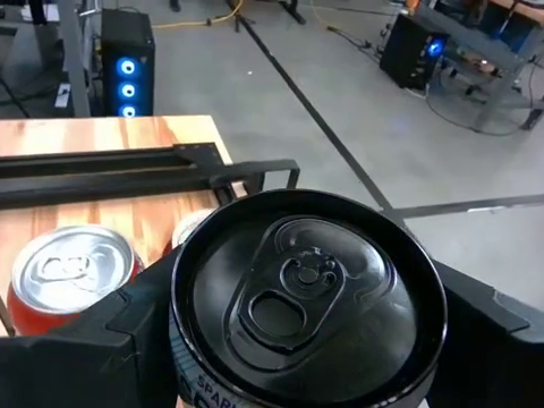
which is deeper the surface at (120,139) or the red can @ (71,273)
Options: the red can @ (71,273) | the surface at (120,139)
the surface at (120,139)
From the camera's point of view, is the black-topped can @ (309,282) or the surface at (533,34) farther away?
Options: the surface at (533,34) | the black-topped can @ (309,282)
the surface at (533,34)
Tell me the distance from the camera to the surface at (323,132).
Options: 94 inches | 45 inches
94 inches
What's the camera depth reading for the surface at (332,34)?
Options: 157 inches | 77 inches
157 inches
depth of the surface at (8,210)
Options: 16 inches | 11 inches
16 inches
